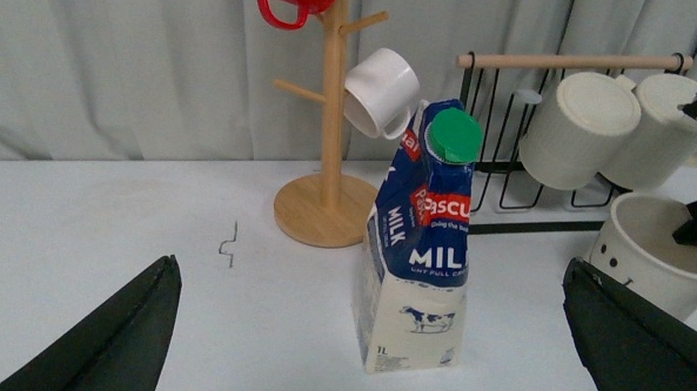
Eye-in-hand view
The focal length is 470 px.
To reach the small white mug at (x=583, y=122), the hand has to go right.
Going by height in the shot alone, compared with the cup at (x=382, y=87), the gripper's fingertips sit lower.
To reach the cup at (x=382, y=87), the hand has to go right.
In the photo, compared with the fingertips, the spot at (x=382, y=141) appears higher.
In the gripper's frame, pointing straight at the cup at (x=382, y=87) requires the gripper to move down.
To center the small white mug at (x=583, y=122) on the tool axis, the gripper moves 23 centimetres to the right and 11 centimetres down.
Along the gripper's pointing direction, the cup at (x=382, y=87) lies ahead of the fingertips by 36 centimetres.
